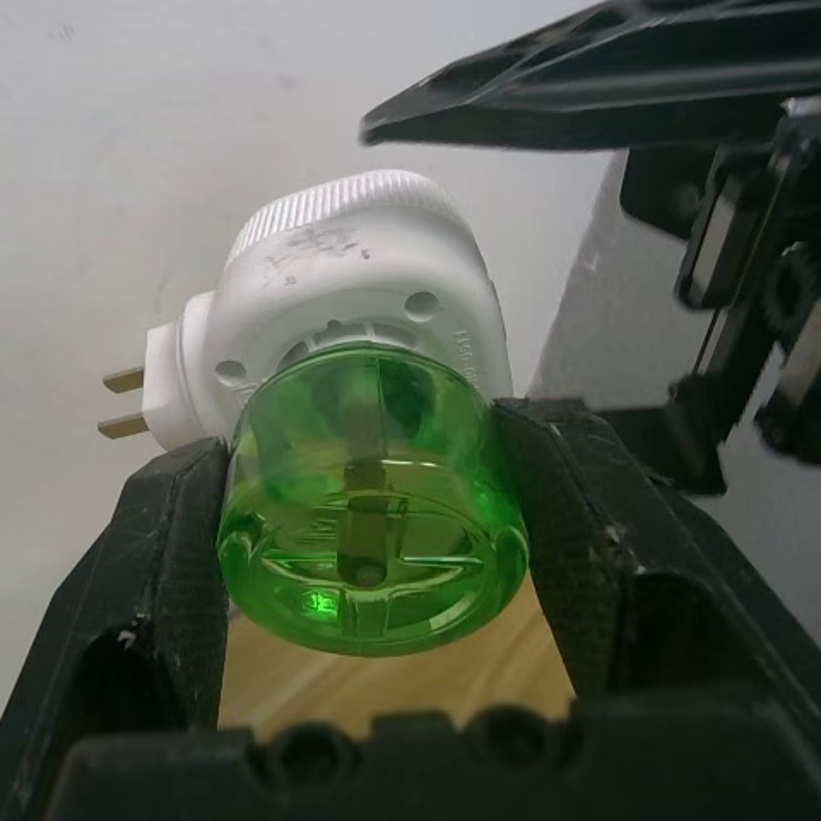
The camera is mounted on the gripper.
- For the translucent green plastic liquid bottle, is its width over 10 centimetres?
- no
